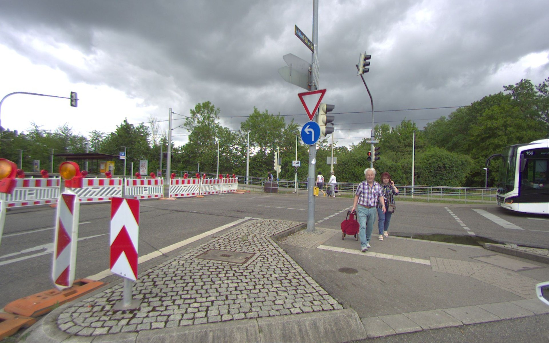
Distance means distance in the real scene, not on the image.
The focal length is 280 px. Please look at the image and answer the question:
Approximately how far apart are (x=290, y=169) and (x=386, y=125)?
98.0 ft

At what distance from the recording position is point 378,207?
18.1 ft

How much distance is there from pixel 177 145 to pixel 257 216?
42998mm

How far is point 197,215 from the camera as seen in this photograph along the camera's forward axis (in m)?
9.11

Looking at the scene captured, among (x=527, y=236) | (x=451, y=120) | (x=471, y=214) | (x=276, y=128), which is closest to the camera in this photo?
(x=527, y=236)

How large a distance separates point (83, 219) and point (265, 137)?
3164 centimetres

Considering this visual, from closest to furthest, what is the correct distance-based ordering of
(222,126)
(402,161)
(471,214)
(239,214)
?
(239,214) → (471,214) → (402,161) → (222,126)

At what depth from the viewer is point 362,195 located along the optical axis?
570 cm

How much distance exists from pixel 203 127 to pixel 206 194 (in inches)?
1114

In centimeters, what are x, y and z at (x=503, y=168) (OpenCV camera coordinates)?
(1086, -22, 1350)

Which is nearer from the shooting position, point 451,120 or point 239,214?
point 239,214

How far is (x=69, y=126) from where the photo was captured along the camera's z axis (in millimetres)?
62159

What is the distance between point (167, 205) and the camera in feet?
37.7

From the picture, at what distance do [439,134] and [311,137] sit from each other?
69.3 m

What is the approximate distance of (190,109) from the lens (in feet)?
149

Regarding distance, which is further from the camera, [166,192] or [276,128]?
[276,128]

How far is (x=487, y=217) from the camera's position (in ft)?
33.5

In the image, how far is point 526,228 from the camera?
8.24 meters

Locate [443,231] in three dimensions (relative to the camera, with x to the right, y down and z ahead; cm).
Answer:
(455, 152, 769)

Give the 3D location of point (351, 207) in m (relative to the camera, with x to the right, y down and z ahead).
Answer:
(1.56, 0.68, 5.84)

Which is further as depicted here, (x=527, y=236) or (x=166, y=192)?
(x=166, y=192)

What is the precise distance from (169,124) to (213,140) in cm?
1908

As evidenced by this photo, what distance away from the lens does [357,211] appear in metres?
5.69
